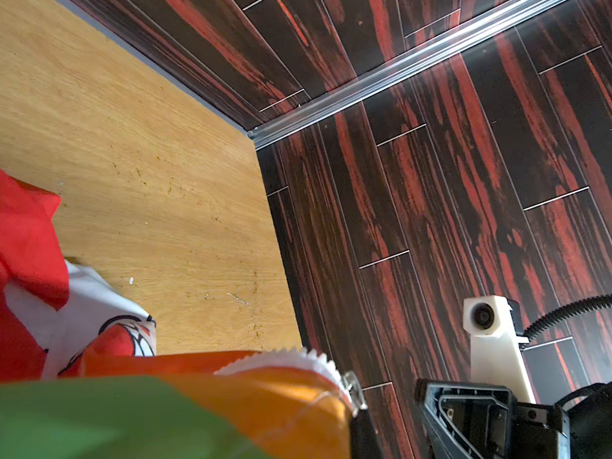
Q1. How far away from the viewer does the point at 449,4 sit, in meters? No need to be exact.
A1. 0.58m

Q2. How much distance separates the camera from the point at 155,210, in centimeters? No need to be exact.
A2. 44cm

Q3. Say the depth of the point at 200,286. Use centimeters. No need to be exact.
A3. 46cm

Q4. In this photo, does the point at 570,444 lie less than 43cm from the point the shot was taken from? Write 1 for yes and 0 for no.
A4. 1

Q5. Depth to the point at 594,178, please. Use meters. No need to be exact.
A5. 0.53m

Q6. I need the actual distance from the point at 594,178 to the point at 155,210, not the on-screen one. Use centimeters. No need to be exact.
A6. 71cm

